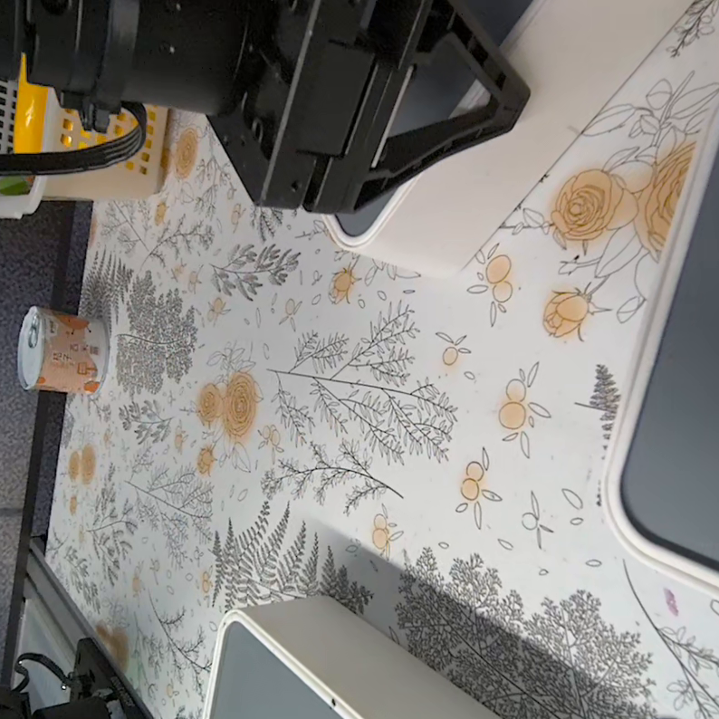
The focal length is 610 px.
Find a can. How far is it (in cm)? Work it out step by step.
Pixel: (65, 352)
Opposite edges: (18, 346), (108, 357)
Apparent span = √((108 − 18)² + (357 − 346)²) = 91 px
True span ≈ 8.7 cm
Distance = focal length × true span ÷ apparent span = 610 × 8.7 ÷ 91 = 58.3 cm
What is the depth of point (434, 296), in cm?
29.6
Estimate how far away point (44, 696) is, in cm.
60.6
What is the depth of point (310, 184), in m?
0.179
